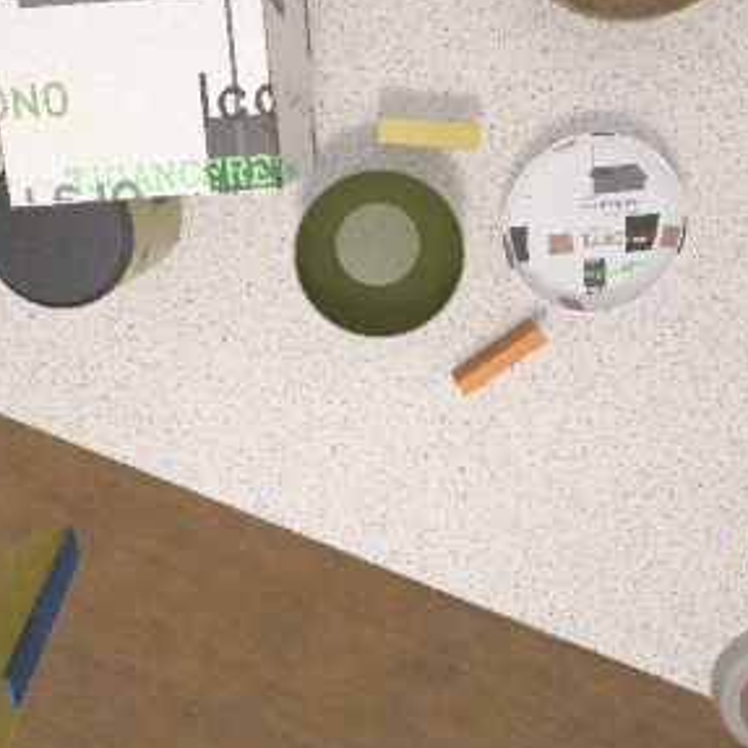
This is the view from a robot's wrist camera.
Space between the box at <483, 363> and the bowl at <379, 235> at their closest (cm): 4.7
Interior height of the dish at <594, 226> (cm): 2.1
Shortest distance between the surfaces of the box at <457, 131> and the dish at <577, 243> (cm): 2.9
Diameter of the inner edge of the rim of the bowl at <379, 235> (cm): 9.1
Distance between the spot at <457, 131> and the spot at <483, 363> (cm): 13.5
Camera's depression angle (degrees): 73
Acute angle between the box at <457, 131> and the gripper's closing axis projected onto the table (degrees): 3
